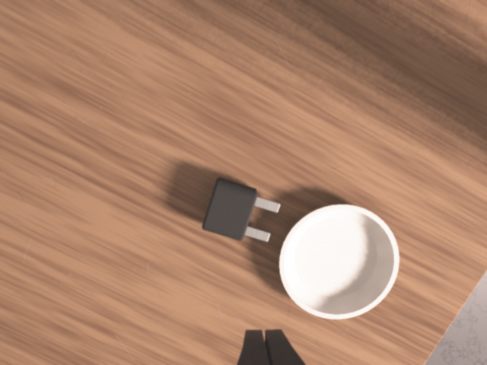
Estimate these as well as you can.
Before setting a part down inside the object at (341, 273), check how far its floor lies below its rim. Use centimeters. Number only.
1.1
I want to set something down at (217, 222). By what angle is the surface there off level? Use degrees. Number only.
0
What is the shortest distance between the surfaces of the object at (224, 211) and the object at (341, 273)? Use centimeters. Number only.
1.1
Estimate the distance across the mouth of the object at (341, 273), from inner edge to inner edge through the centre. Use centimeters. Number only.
7.8
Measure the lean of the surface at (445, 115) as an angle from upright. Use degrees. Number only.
90
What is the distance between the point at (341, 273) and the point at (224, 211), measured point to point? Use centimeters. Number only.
10.1
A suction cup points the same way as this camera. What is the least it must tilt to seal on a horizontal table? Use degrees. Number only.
10
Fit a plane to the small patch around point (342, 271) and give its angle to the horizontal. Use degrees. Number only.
0
